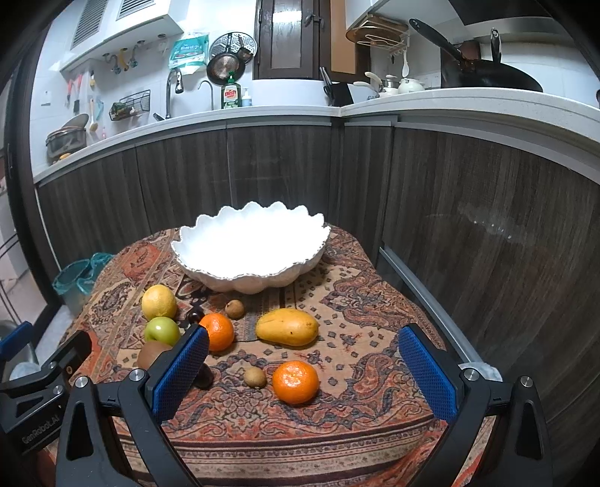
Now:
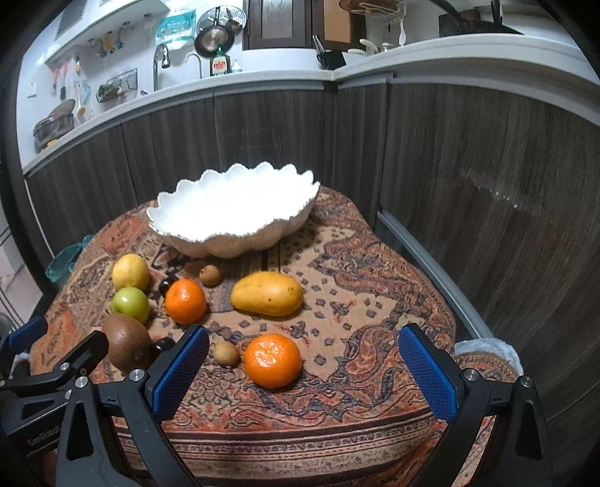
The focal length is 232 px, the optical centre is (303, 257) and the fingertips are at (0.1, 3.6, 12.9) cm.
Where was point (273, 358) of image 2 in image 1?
[298, 379]
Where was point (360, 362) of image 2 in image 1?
[365, 383]
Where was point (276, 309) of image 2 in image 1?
[297, 341]
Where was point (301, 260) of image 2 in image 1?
[314, 297]
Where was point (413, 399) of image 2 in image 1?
[408, 412]
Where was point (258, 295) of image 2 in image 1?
[281, 329]
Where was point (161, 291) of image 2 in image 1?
[190, 321]
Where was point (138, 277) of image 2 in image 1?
[168, 307]
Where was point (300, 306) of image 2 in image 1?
[315, 338]
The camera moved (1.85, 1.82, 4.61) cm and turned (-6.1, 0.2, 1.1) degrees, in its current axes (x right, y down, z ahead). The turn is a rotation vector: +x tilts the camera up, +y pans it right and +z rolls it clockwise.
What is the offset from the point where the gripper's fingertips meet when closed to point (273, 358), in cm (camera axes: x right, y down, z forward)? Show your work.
Match in image 1: (298, 379)
Lens distortion: too large to triangulate
Estimated depth ≈ 15.8 cm
Right of the camera ≈ -2.2 cm
Down from the camera ≈ 7.4 cm
From the fingertips = (right, down, depth) - fingertips = (-2.2, 7.4, 15.8) - (0.1, 3.6, 12.9) = (-2.3, 3.8, 2.9) cm
Between the fingers? no
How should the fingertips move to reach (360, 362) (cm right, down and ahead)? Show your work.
Match in image 1: (365, 383)
Lens distortion: too large to triangulate
Estimated depth ≈ 18.4 cm
Right of the camera ≈ 5.0 cm
Down from the camera ≈ 9.2 cm
From the fingertips = (right, down, depth) - fingertips = (5.0, 9.2, 18.4) - (0.1, 3.6, 12.9) = (4.9, 5.6, 5.5) cm
Between the fingers? no
